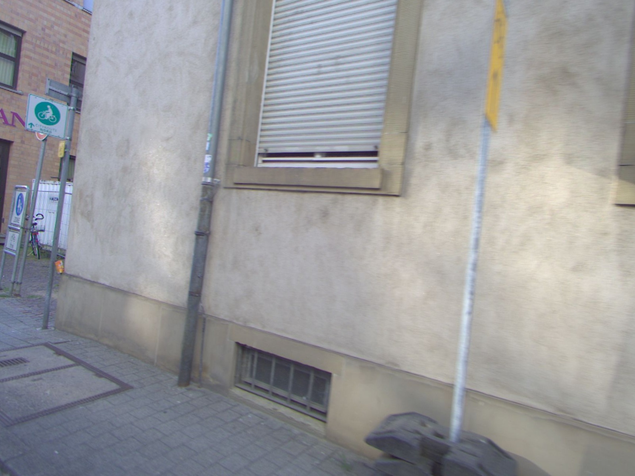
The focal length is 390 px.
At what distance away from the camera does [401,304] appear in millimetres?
2645

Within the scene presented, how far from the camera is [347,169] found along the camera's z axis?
2.91 metres

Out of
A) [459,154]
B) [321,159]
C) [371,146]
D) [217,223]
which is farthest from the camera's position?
[217,223]

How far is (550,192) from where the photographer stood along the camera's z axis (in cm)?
227

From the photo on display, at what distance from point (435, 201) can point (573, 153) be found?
803 millimetres

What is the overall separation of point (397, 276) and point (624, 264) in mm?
1252

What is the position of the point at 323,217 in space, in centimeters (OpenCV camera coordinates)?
(4, -15, 302)

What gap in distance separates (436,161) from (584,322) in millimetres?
1249

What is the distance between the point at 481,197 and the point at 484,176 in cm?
25

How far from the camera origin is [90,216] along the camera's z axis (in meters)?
4.74

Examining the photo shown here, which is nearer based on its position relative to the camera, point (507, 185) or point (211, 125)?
point (507, 185)

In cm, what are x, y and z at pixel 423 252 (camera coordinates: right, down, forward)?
(71, 9, 263)

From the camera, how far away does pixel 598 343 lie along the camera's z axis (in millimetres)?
2084

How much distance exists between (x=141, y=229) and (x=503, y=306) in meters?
3.58

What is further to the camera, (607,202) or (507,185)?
(507,185)

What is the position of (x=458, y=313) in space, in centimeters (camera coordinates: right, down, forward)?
(89, 46, 246)

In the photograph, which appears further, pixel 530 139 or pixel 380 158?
pixel 380 158

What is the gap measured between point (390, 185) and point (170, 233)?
2359 millimetres

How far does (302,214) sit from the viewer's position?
3.14 m

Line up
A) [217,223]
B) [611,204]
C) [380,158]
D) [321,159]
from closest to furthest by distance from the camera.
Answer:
[611,204] → [380,158] → [321,159] → [217,223]

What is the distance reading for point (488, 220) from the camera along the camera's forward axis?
2.30 meters

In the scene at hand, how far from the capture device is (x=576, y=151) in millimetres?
2214

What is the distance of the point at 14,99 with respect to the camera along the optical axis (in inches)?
543
